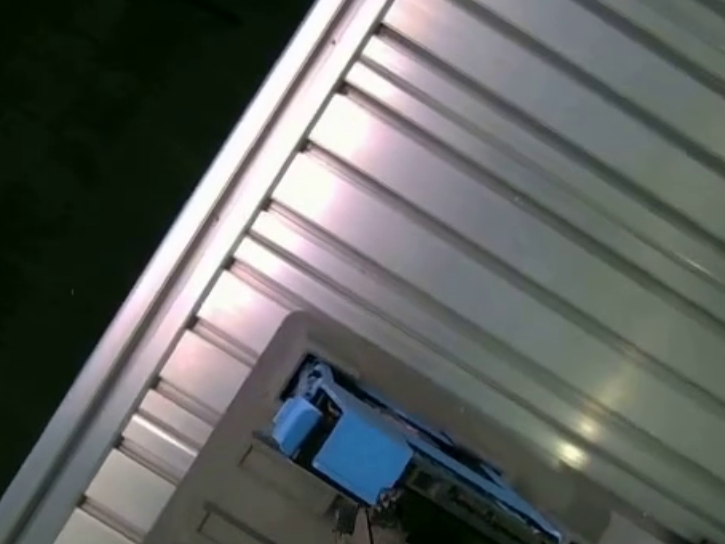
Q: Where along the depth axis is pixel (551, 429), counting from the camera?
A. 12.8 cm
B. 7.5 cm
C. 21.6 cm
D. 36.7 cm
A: D.
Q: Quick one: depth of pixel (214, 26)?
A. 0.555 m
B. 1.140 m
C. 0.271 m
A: B.
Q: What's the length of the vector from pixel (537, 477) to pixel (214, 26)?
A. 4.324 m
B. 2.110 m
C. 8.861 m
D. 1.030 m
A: D.
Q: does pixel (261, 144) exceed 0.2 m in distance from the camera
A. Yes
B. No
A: A.
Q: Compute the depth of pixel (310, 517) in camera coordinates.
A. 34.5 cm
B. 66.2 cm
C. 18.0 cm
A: A.
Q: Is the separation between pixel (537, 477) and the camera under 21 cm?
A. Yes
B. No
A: B.
